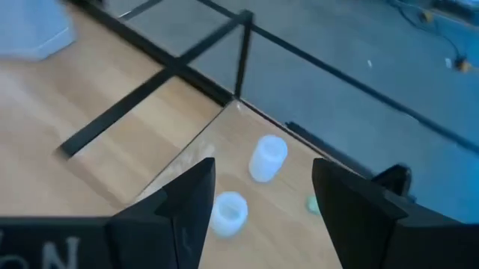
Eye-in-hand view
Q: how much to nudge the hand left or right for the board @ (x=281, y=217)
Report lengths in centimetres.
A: My estimate is 3.7 centimeters right.
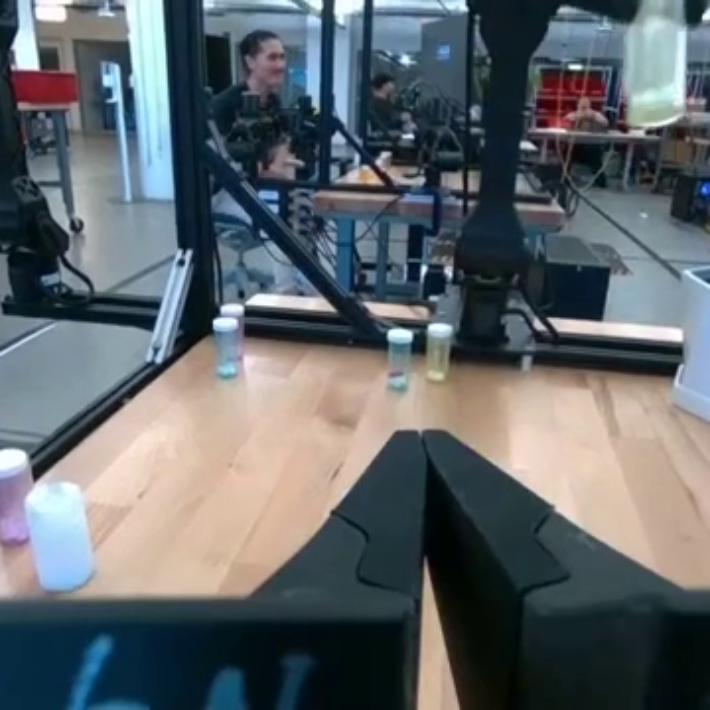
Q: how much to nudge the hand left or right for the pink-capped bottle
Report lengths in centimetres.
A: My estimate is 24.7 centimeters left.
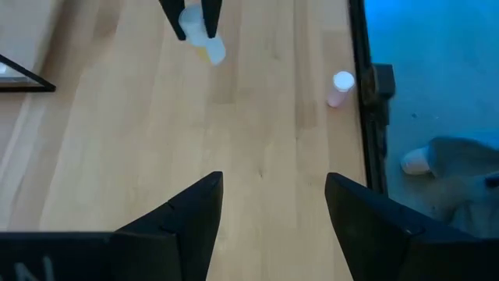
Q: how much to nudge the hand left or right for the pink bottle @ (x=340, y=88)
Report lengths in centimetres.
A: My estimate is 10.5 centimeters right.
